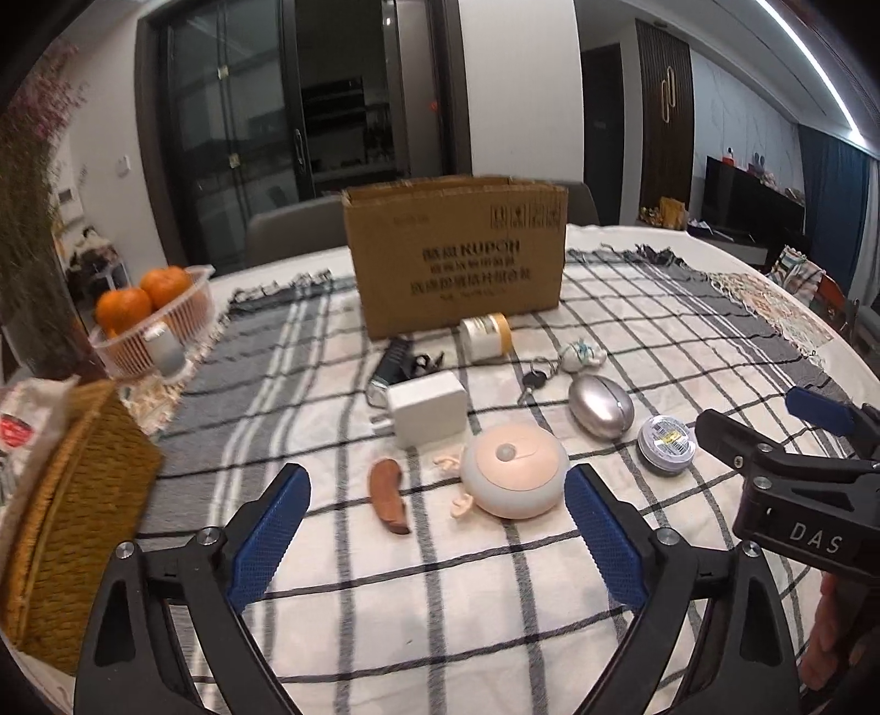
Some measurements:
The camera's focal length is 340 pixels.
Input: To pick up the white charger at (426,408), how wide is it across? Give it in centimetres.
Output: 4.8
Input: Depth-wise, the white charger at (426,408) or the cardboard box at (441,252): which comes first?
Output: white charger
